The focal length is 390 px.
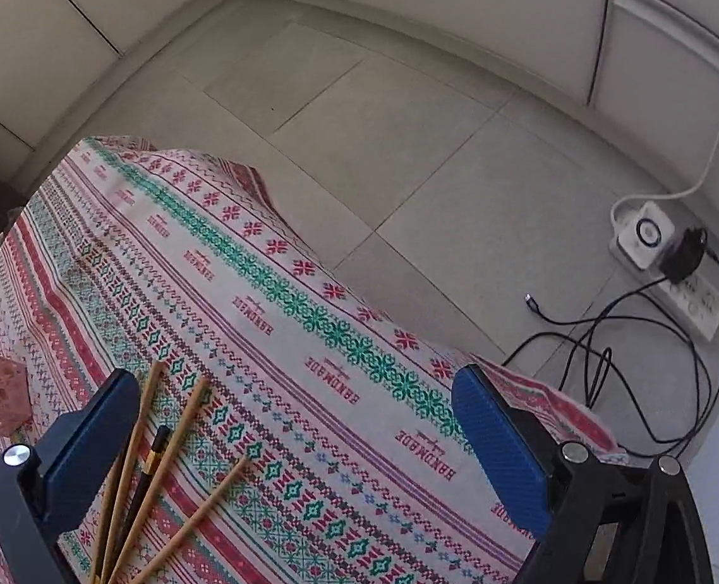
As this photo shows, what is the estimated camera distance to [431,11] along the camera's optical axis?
52.5 cm

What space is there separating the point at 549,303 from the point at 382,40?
618 millimetres

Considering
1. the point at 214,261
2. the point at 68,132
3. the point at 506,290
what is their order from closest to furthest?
the point at 214,261 → the point at 506,290 → the point at 68,132

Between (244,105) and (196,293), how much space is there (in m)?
0.612

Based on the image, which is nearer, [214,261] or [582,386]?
[214,261]

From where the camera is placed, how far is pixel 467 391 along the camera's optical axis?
10.8cm

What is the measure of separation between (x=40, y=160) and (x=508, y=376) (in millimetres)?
1351

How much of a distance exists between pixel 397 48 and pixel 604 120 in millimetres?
439

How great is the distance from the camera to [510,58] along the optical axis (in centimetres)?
49.8

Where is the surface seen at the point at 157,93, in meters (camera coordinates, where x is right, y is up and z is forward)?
(-0.539, 0.544, 0.858)

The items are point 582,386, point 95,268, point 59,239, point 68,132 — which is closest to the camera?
point 95,268

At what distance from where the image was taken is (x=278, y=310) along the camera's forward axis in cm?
25.2

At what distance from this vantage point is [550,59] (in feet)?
1.421

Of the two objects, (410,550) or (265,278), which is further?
(265,278)

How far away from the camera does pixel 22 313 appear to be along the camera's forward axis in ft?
1.074

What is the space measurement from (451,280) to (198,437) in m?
0.375

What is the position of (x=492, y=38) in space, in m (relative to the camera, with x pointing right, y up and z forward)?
(0.224, 0.381, 0.487)

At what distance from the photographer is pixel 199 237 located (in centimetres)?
29.8

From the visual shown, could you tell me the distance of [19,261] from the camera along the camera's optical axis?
0.363 m

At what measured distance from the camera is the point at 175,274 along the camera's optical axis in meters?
0.292

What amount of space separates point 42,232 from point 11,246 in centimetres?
9.4

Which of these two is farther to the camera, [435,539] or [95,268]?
[95,268]

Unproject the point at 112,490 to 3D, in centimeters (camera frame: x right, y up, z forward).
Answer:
(-18.9, -16.7, 23.7)
